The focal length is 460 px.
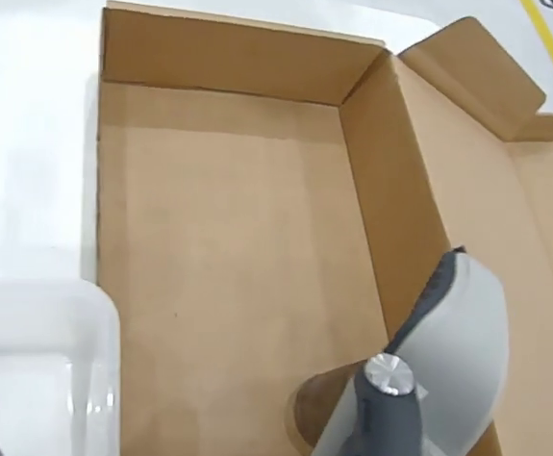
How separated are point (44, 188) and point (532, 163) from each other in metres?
0.45

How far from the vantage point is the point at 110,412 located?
0.537ft

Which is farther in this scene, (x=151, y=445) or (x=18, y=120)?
(x=18, y=120)

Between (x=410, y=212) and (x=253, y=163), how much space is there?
0.383ft

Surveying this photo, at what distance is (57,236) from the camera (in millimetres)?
279

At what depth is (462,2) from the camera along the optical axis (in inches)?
72.69

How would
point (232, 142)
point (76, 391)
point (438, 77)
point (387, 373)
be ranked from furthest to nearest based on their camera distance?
point (438, 77)
point (232, 142)
point (76, 391)
point (387, 373)

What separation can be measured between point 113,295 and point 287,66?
0.712 feet

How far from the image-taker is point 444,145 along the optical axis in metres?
0.37

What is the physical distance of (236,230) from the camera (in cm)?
32.6

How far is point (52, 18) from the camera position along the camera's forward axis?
34.7 centimetres

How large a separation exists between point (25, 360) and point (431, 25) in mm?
510

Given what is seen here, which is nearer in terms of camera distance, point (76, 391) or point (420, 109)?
point (76, 391)

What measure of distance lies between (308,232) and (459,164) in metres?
0.13

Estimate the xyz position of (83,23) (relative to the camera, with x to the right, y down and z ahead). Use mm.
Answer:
(-158, -168, 357)

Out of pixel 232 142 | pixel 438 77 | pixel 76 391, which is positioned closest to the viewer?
pixel 76 391

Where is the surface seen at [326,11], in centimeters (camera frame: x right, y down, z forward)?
(4.6, -21.3, 47.3)

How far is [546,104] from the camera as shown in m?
1.74

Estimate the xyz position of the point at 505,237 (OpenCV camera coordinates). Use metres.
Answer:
(0.171, 0.007, 0.384)

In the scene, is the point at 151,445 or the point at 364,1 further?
the point at 364,1

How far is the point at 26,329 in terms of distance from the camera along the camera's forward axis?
214 mm

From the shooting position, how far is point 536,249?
1.444 feet

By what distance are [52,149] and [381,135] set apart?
24.1cm
